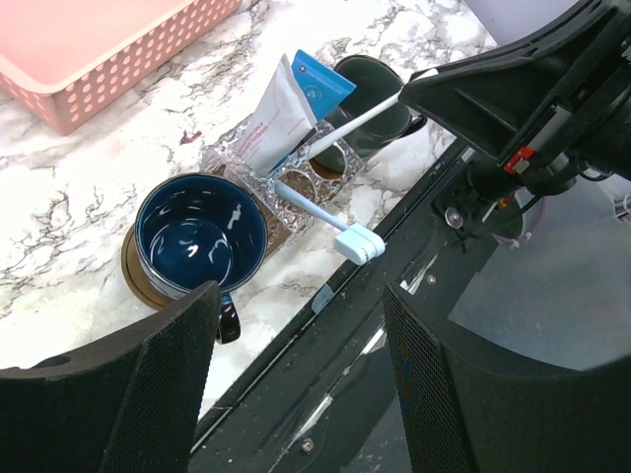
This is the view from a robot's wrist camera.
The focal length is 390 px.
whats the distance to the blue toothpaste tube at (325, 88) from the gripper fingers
17.5 centimetres away.
